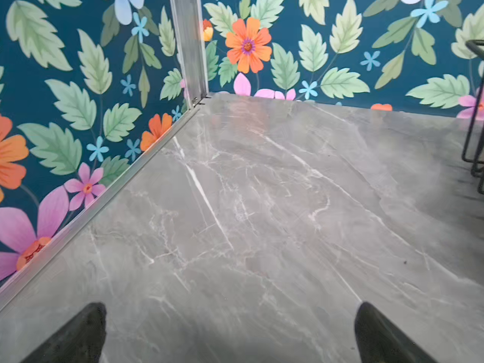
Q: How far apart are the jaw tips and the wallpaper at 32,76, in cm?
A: 30.1
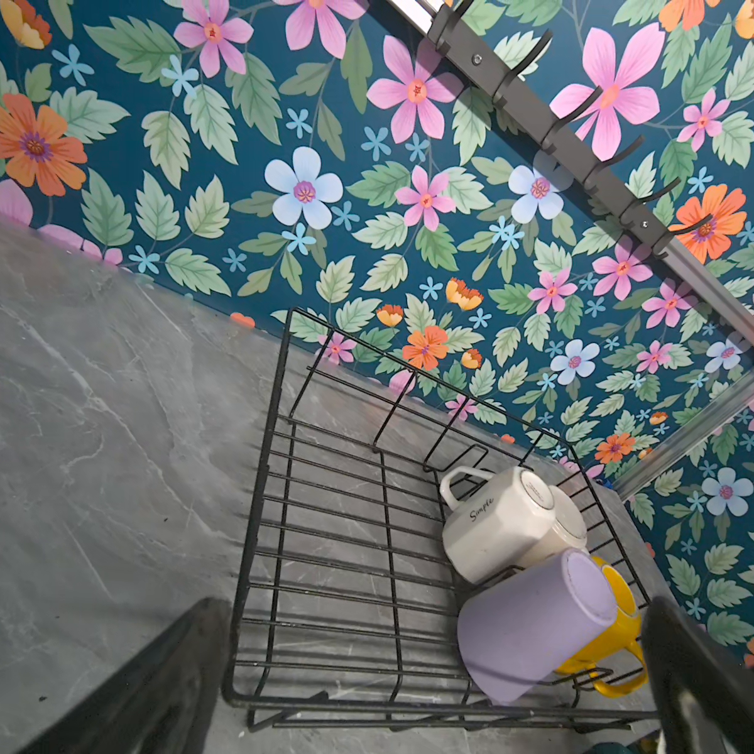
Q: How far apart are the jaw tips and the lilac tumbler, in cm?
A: 29.2
